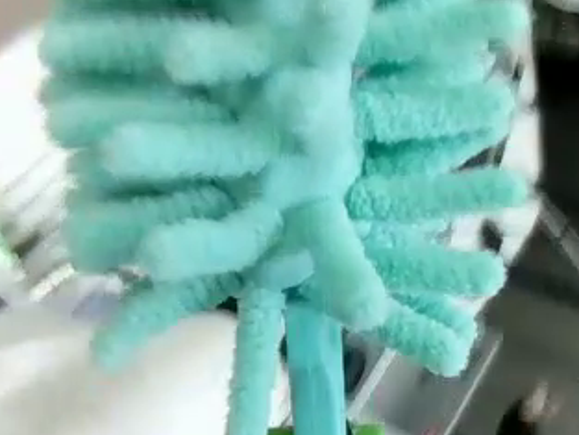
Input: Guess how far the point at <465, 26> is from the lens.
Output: 113 mm
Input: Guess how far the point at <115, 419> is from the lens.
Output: 377 mm
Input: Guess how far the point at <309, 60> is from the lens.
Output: 104 mm
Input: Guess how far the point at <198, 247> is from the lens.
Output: 105 mm
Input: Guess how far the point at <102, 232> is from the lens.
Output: 115 mm
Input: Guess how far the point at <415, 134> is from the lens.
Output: 115 mm
